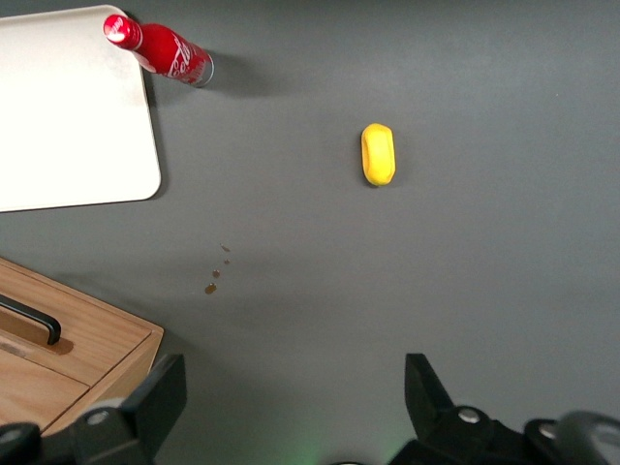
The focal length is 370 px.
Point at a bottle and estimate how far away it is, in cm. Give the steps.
Location: (162, 52)
Opposite edges: (146, 68), (170, 29)
Size in the image = √((170 - 146)² + (68 - 29)²) = 46 px
Physical size ≈ 5.1 cm
Depth = focal length × physical size / size in the image = 370 × 5.1 / 46 = 41.0 cm
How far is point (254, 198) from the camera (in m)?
0.556
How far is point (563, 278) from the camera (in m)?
0.553
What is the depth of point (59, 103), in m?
0.543
